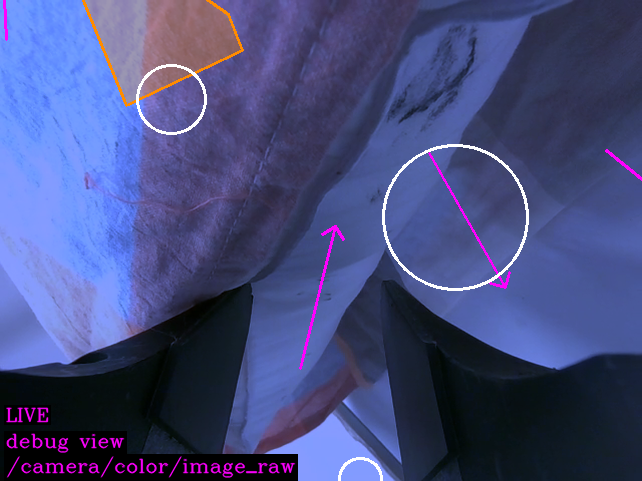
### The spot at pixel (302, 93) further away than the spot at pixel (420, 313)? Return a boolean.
False

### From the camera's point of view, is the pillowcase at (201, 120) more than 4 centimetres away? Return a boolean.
True

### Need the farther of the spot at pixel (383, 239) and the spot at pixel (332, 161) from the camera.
The spot at pixel (383, 239).

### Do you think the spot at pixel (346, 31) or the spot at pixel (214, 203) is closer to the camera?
The spot at pixel (346, 31).

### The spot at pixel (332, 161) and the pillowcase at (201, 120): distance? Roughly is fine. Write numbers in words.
Four centimetres.

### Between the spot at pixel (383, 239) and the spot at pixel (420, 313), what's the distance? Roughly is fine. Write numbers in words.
Three centimetres.

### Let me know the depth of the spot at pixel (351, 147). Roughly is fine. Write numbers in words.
Nine centimetres.

